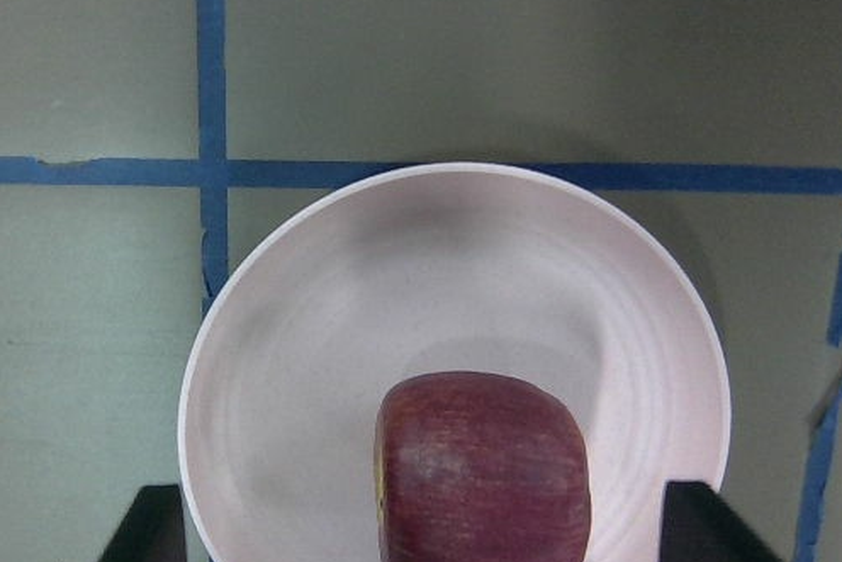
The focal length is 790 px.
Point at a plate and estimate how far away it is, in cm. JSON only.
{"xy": [435, 267], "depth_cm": 29.3}
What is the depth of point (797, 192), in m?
0.292
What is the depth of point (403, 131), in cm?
28.5
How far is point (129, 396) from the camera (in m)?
0.307
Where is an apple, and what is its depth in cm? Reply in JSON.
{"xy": [482, 496], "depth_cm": 22.9}
